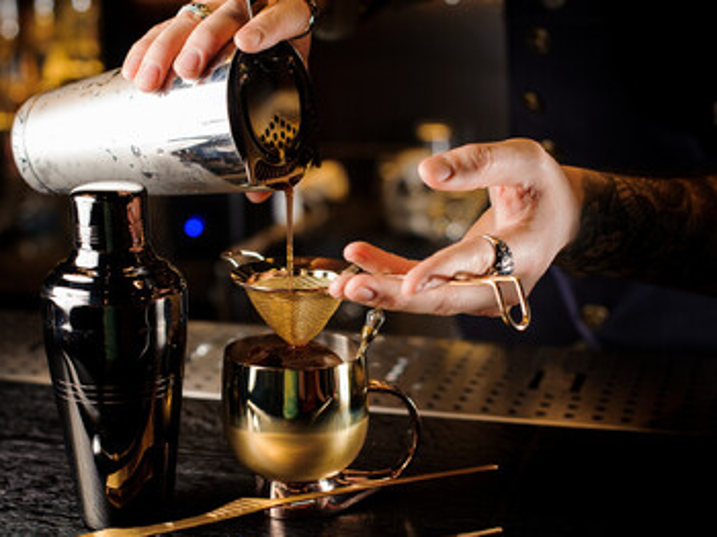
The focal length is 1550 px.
<question>How wide does the hand have to open to take the gold mug located at (304, 412) (inches)? Use a full sentence.</question>
<answer>Edge to edge, the gold mug located at (304, 412) spans 4.3 in.</answer>
<question>what depth is the shaker lid located at (109, 187) at
Report lengths in inches. Use a full sentence.</question>
<answer>The shaker lid located at (109, 187) has a depth from the camera of 40.8 in.</answer>
<question>Can you estimate how far the shaker lid located at (109, 187) is from the gold conical strainer located at (287, 292) (inches)? Use a full sentence.</question>
<answer>The straight-line distance between the gold conical strainer located at (287, 292) and the shaker lid located at (109, 187) is 5.5 in.</answer>
